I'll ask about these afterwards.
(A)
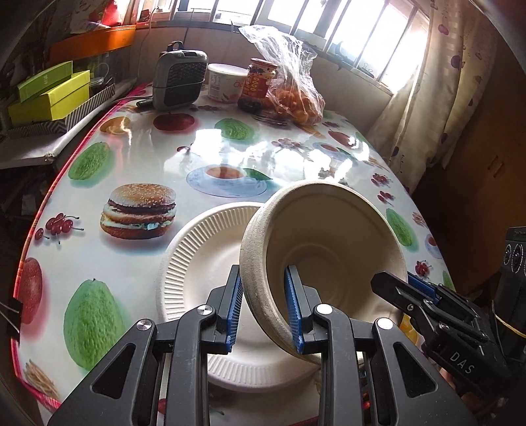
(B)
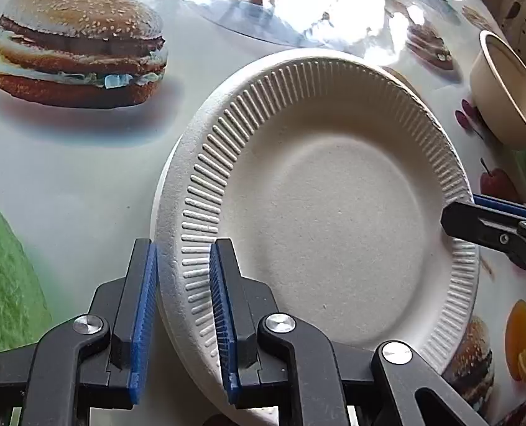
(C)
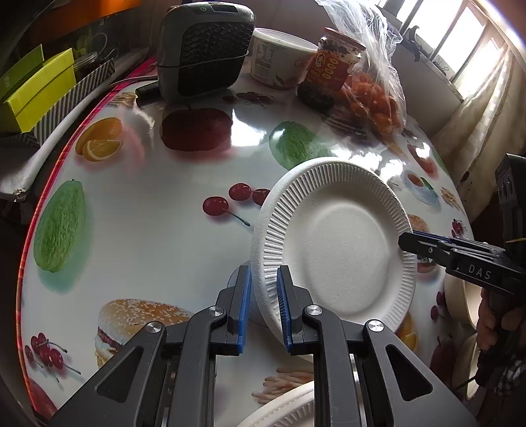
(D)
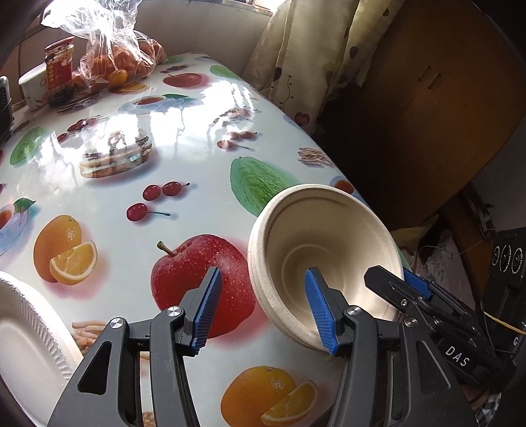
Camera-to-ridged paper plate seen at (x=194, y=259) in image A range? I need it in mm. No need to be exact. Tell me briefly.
Estimated at 165 millimeters.
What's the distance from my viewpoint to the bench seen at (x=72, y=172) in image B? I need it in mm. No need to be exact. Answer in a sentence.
I'd estimate 139 millimeters.
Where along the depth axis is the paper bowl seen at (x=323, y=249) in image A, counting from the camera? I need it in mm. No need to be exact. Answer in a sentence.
That's 165 millimeters.
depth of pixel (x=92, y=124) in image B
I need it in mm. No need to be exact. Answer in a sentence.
Pixel (x=92, y=124) in image B sits about 149 millimeters away.
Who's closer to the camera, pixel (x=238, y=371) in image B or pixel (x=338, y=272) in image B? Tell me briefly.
pixel (x=238, y=371) in image B
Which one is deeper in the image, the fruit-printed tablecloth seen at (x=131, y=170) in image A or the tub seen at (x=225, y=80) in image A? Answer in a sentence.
The more distant is the tub.
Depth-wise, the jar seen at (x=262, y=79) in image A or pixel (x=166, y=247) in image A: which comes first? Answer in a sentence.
It looks like pixel (x=166, y=247) in image A is nearer.
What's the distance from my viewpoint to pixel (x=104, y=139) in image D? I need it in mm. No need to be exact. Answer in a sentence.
I'd say 181 millimeters.
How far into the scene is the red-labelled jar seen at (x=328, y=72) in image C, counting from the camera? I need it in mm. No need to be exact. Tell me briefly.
About 217 millimeters.
